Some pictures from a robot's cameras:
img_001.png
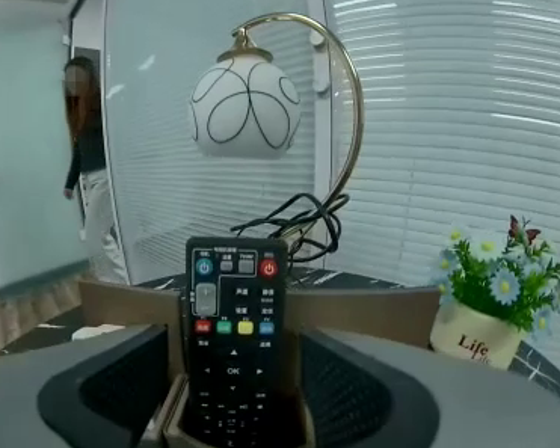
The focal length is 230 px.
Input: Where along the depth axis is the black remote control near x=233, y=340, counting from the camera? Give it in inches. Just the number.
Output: 4.1
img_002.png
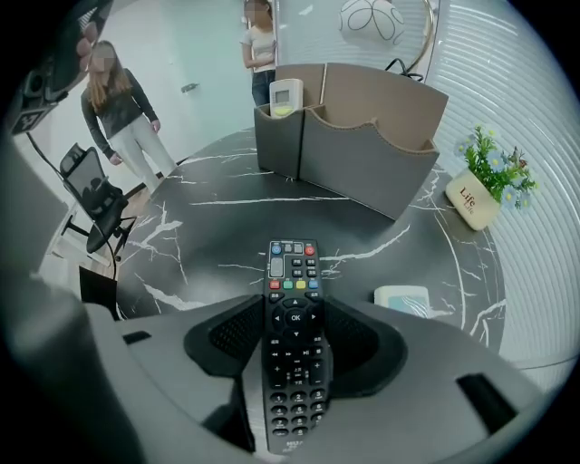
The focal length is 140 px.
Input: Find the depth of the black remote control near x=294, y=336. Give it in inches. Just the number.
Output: 3.5
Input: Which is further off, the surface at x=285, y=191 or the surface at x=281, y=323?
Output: surface at x=285, y=191
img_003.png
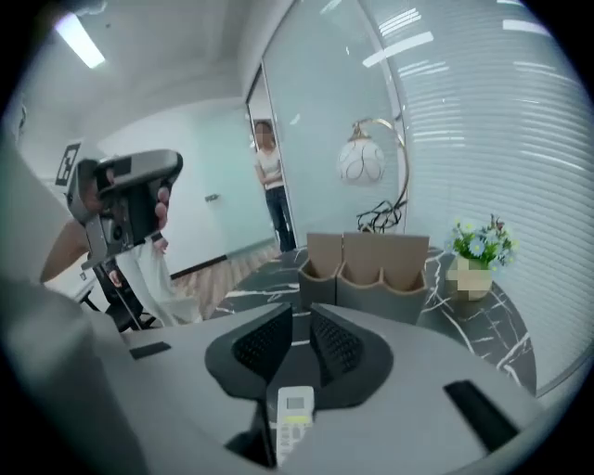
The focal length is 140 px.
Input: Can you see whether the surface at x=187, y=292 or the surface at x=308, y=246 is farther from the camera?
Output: surface at x=187, y=292
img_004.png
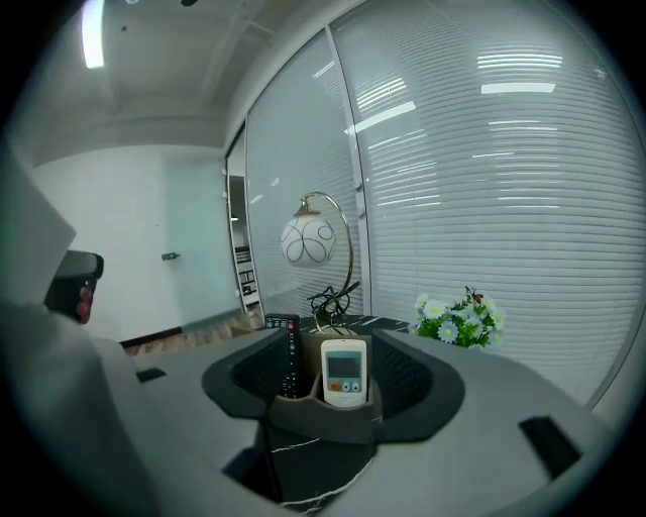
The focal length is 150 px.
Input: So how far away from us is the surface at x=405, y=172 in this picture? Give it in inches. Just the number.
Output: 15.5
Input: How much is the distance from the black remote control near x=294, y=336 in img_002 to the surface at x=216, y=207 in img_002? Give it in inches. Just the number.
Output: 7.5
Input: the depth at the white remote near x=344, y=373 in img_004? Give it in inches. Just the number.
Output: 6.9
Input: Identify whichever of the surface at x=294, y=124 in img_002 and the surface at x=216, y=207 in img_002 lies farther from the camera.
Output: surface at x=216, y=207 in img_002
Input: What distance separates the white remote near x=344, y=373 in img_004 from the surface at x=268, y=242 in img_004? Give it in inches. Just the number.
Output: 39.7
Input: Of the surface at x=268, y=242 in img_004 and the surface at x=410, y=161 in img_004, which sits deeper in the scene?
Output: surface at x=268, y=242 in img_004
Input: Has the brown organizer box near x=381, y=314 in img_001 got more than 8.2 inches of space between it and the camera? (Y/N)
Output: N
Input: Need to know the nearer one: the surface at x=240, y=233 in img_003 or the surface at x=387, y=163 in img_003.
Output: surface at x=387, y=163 in img_003
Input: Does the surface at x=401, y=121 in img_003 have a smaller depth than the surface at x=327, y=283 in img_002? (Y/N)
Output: N
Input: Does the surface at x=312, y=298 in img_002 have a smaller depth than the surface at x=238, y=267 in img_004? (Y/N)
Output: Y
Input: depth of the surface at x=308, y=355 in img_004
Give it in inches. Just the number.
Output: 8.1
